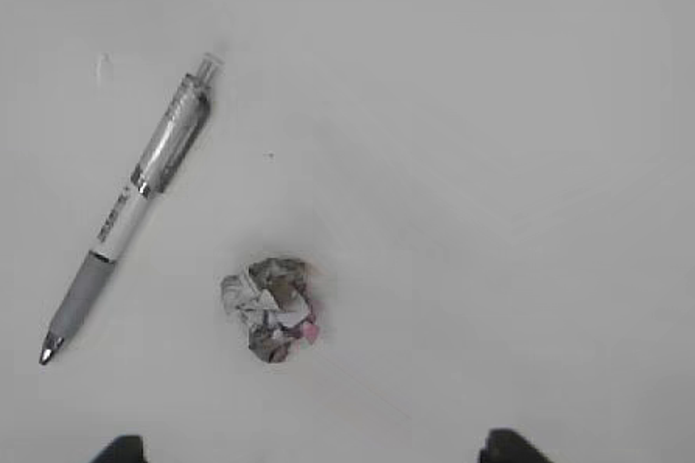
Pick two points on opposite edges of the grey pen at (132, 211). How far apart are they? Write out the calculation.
True size ≈ 14.5 cm
Edge pixels: (52, 358), (216, 60)
Size in pixels = √((216 − 52)² + (358 − 60)²) = 340 px
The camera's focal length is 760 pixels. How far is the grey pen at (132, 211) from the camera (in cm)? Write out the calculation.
Depth = focal length × true size ÷ size in pixels = 760 × 14.5 ÷ 340 = 32.4 cm
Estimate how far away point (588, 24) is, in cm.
30.2
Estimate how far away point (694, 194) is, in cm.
30.4
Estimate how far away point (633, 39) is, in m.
0.300
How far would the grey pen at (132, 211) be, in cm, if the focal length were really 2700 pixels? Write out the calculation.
Depth = focal length × true size ÷ size in pixels = 2700 × 14.5 ÷ 340 = 115.1 cm
